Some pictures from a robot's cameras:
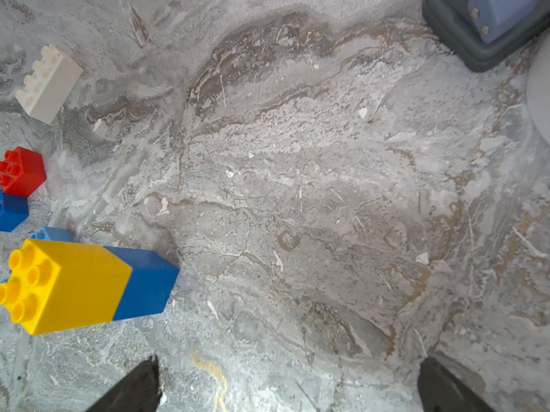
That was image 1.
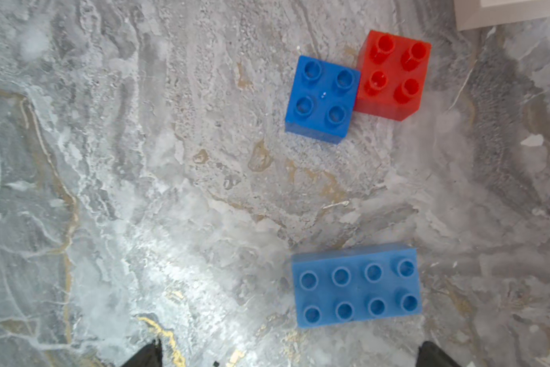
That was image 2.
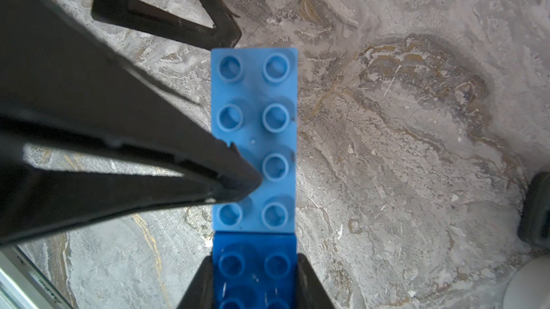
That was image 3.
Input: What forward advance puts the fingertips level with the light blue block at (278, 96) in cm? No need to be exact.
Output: 2
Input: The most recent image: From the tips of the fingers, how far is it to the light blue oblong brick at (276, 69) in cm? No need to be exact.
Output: 8
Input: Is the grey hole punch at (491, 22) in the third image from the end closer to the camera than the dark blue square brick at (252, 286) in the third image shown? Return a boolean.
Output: false
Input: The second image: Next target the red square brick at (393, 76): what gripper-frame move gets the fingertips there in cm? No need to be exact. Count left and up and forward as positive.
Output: -5, 8, 8
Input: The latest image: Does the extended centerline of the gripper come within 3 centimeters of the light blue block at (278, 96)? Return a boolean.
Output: false
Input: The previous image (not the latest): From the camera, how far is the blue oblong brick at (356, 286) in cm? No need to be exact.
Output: 13
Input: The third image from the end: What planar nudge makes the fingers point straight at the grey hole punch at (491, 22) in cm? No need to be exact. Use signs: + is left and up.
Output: -9, 11
